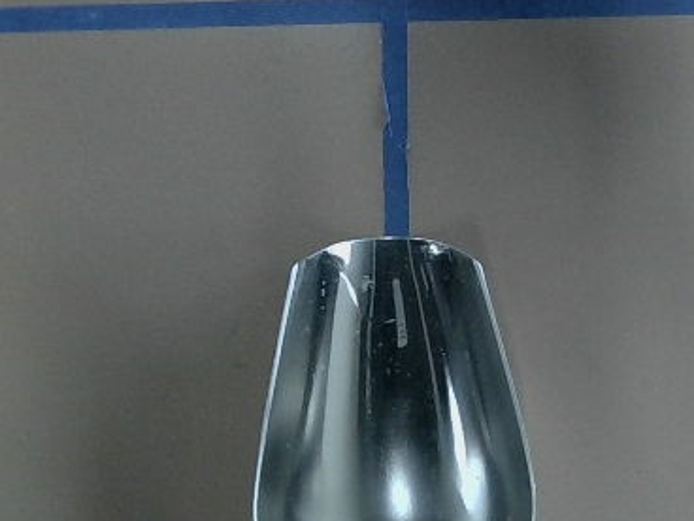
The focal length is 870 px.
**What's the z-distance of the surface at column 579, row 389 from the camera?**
13.0 in.

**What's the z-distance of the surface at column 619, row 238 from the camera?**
13.1 in.

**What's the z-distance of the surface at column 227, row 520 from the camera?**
13.4 in.

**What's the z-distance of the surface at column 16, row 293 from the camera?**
14.0 in.

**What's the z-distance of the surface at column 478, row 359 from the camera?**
12.5 in.

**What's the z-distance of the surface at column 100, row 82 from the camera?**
14.1 in.

